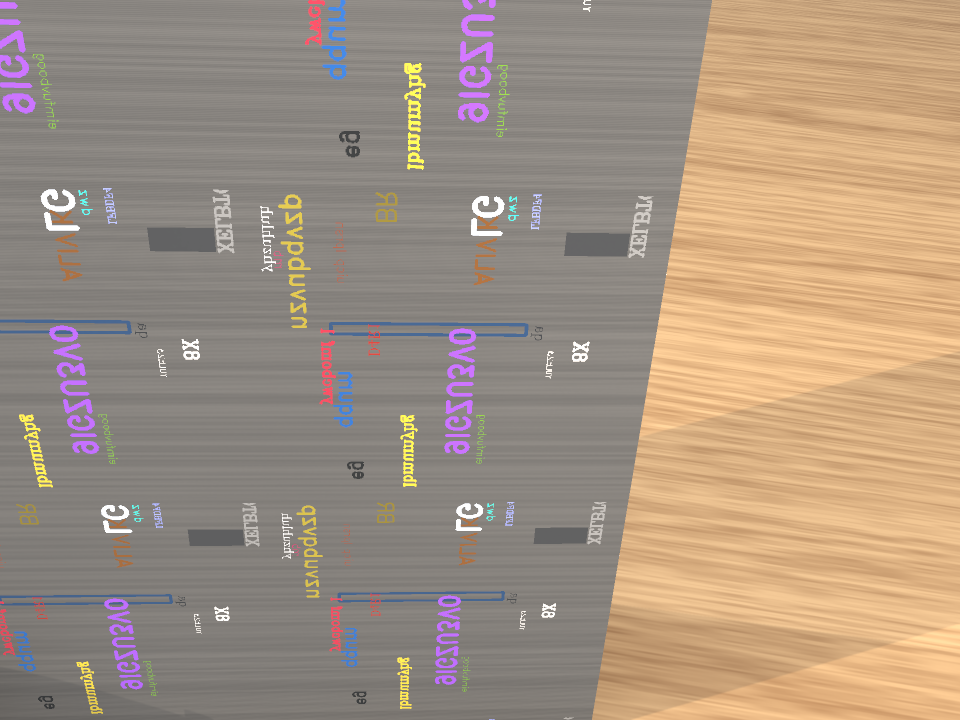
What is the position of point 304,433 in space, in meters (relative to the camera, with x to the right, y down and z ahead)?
(-0.043, 0.018, 0.299)

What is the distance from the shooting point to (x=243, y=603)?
0.335 m

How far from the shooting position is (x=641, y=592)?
42.6 cm

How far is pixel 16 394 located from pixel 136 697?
115mm

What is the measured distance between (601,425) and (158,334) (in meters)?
0.109

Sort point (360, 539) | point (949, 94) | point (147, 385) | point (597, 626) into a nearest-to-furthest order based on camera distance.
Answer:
point (147, 385) < point (360, 539) < point (597, 626) < point (949, 94)

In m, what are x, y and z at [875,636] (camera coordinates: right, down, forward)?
(0.135, 0.095, 0.415)

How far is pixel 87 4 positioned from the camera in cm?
23.2

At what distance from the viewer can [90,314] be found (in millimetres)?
274

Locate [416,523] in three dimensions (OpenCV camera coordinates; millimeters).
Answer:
(-17, 43, 320)

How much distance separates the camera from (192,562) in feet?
1.062

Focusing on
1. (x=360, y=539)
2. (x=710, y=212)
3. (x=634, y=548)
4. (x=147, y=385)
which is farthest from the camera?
(x=710, y=212)

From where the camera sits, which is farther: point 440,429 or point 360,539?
point 360,539

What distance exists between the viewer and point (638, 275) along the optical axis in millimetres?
276

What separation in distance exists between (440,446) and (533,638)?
0.259ft

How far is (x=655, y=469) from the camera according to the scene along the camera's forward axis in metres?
0.478

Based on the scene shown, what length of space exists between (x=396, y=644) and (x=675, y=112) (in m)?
0.177

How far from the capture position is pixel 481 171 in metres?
0.258

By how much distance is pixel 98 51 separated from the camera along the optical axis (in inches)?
9.35

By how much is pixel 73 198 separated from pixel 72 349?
4.0 cm

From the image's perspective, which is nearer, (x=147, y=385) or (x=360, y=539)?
(x=147, y=385)

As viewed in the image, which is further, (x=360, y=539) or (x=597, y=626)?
(x=597, y=626)

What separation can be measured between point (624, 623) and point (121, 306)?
0.217m
